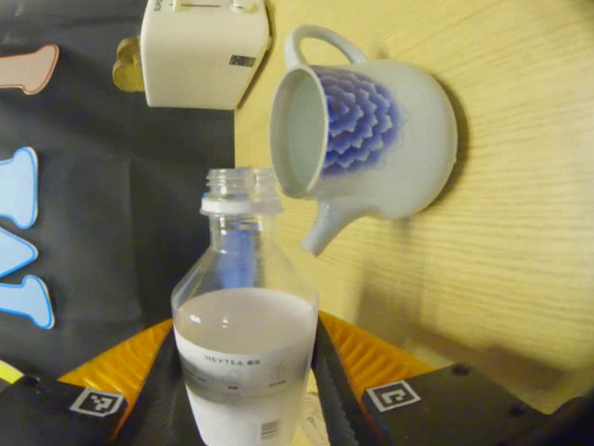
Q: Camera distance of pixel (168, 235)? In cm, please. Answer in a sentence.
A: The distance from the camera to pixel (168, 235) is 48.0 centimeters.
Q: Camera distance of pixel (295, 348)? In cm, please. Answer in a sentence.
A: The distance from the camera to pixel (295, 348) is 10.1 centimeters.
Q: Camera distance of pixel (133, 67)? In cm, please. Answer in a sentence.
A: The distance from the camera to pixel (133, 67) is 30.2 centimeters.
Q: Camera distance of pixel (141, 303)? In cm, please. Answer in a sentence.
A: The distance from the camera to pixel (141, 303) is 46.3 centimeters.
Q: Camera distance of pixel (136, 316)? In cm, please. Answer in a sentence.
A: The distance from the camera to pixel (136, 316) is 46.1 centimeters.
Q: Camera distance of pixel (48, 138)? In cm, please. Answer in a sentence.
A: The distance from the camera to pixel (48, 138) is 35.4 centimeters.
